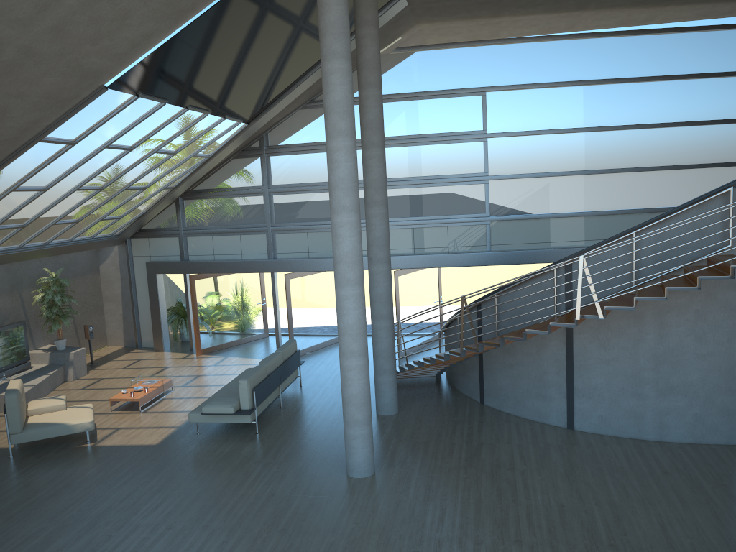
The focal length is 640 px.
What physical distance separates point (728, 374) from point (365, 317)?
4.98 m

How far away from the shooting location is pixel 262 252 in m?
15.0

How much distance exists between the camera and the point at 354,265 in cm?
801

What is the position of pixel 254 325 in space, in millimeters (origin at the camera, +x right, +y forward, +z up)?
(-2972, 16736, -1293)

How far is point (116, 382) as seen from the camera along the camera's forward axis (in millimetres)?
13542

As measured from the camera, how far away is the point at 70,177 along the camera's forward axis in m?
10.4

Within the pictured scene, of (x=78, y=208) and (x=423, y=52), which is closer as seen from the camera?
(x=78, y=208)

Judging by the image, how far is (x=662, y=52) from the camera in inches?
525

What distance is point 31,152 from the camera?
8.76 meters

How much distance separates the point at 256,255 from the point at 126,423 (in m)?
5.34

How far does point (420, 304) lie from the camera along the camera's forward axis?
1484cm

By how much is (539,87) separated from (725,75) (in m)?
3.86

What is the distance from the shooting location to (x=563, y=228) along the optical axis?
45.3 ft

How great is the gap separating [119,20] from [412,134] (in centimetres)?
776

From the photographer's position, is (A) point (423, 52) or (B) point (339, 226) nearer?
(B) point (339, 226)

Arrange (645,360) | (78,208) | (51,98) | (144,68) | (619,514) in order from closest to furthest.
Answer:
(619,514), (51,98), (144,68), (645,360), (78,208)

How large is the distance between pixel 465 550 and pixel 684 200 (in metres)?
10.2

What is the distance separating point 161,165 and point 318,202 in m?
3.57

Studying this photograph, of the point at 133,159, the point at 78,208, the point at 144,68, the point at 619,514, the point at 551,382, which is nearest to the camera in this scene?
the point at 619,514

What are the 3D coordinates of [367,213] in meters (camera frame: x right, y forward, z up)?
(-0.01, 10.25, 1.01)

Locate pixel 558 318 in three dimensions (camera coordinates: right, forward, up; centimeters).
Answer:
(255, 854, -56)

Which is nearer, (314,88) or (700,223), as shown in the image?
(700,223)

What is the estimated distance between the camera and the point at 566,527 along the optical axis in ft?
22.5
